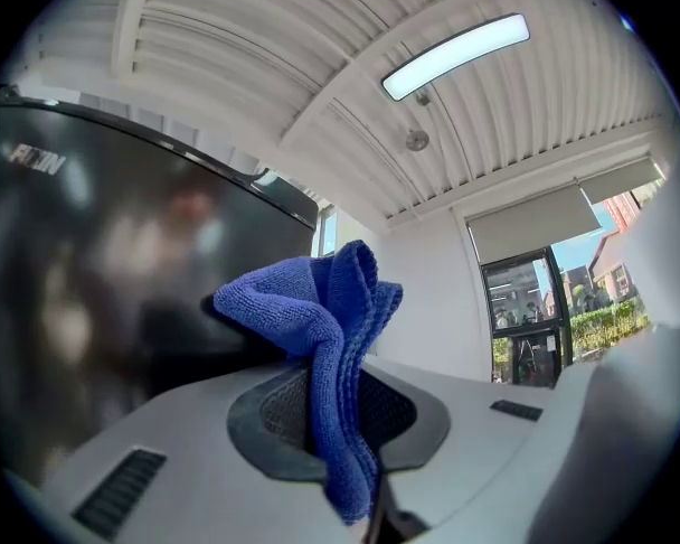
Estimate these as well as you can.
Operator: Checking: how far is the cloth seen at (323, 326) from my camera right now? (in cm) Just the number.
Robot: 8.6
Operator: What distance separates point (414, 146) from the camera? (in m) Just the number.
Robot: 1.179
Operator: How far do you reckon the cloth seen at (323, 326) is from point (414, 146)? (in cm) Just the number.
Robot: 167.1
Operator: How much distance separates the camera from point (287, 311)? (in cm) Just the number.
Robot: 8.7
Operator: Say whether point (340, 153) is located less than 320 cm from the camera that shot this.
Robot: yes
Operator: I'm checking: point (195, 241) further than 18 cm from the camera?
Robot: no
